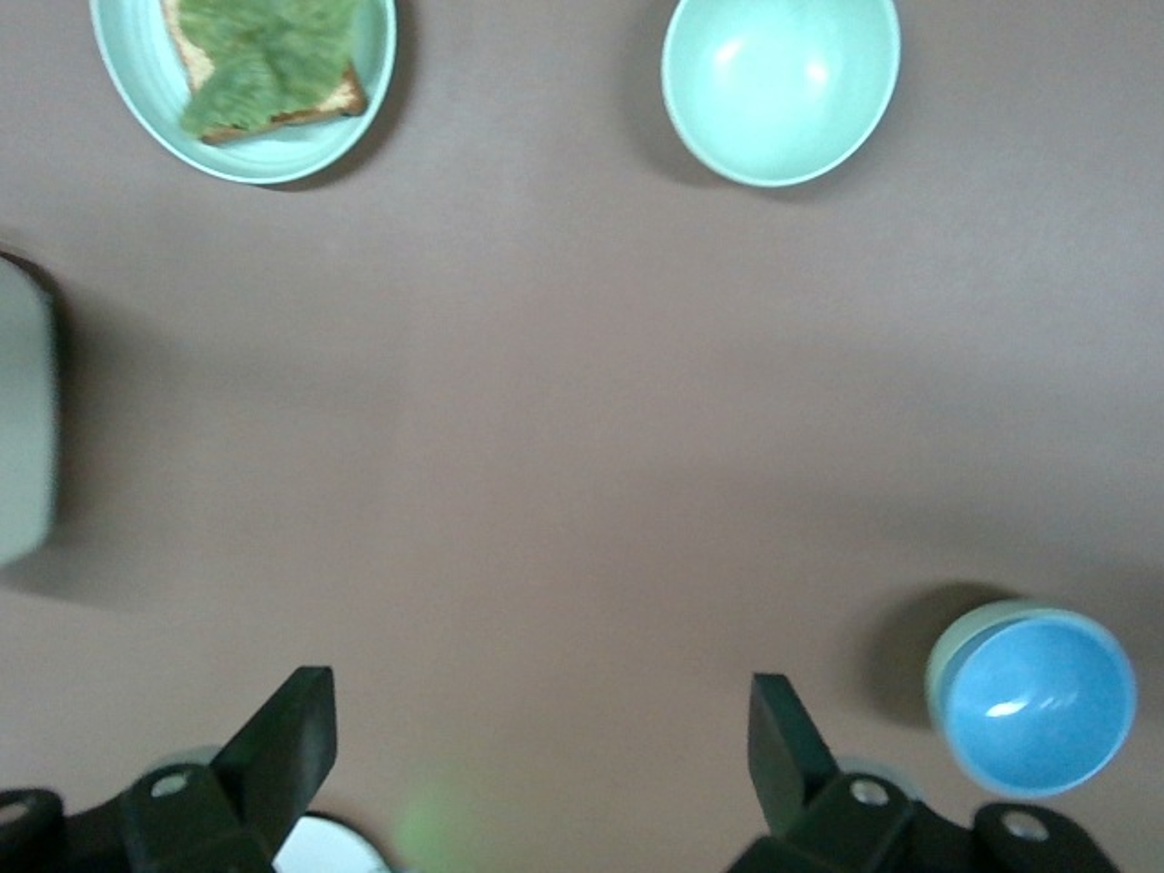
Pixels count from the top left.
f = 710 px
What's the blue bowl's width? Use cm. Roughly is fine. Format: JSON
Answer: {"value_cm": 14}
